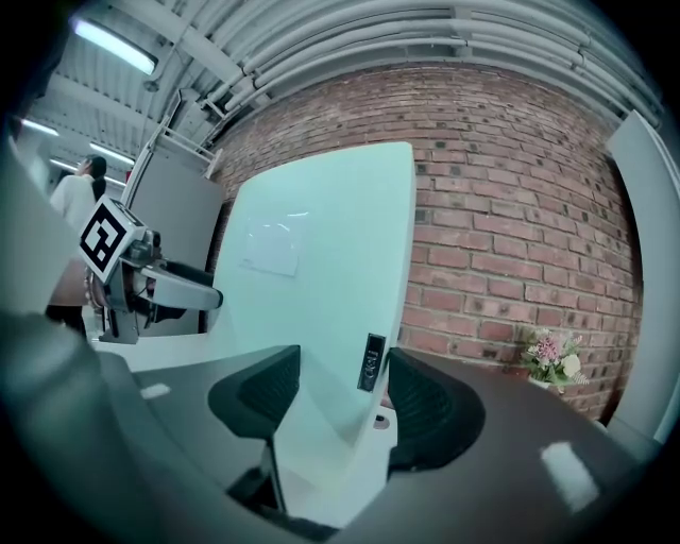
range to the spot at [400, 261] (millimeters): 89
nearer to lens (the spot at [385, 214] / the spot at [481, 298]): spot at [385, 214]
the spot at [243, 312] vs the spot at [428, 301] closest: spot at [243, 312]
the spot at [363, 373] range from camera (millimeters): 83
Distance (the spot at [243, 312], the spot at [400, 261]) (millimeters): 131
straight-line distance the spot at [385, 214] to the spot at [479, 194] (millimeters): 504
